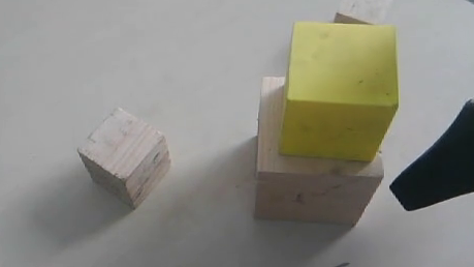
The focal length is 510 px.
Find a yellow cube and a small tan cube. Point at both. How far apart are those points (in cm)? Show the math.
Yellow cube: at (341, 89), depth: about 28.6 cm
Small tan cube: at (125, 154), depth: about 38.5 cm
Difference across the image: about 13.6 cm
Depth difference = 38.5 - 28.6 = 9.9 cm
Total distance = sqrt(difference across the image^2 + depth difference^2) = sqrt(13.6^2 + 9.9^2) = 16.8 cm
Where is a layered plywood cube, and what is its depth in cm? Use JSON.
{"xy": [306, 189], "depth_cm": 35.2}
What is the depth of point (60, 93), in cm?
47.9
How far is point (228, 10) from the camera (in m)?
0.508
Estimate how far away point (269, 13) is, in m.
0.501
